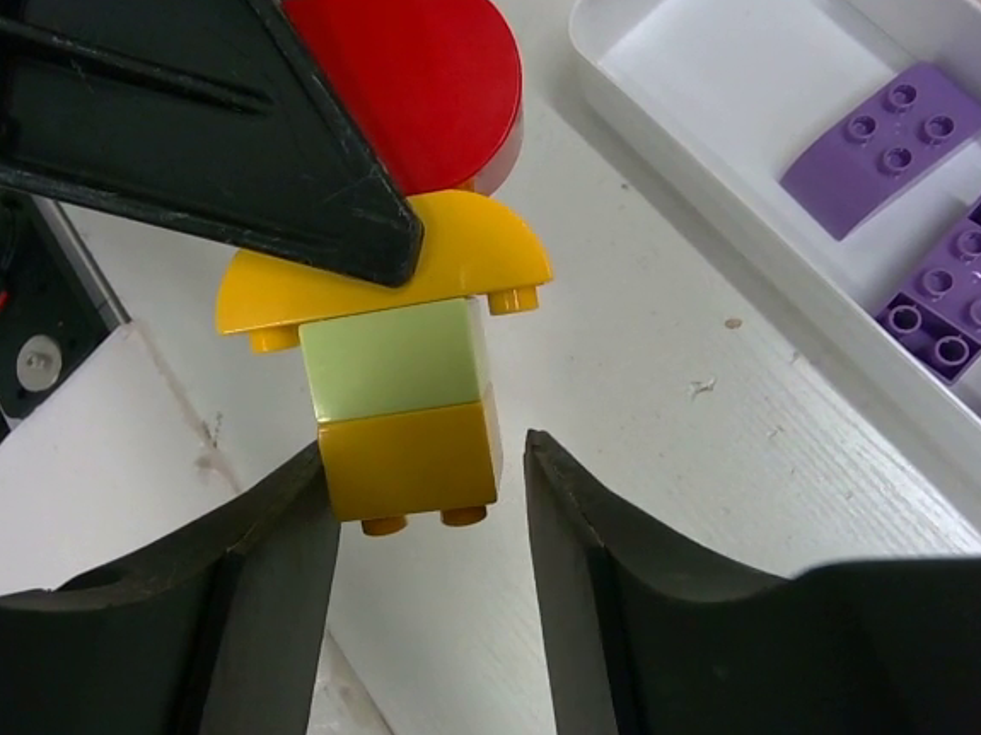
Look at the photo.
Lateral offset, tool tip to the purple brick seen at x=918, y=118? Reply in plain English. Something like 16.1 cm right.
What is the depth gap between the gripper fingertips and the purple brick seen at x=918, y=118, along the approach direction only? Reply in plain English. Still 12.5 cm.
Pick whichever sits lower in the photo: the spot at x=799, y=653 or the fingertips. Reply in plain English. The spot at x=799, y=653 is lower in the photo.
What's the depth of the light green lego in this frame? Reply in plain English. Roughly 12.1 cm from the viewpoint.
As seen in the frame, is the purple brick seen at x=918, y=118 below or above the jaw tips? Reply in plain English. The purple brick seen at x=918, y=118 appears above the jaw tips in the frame.
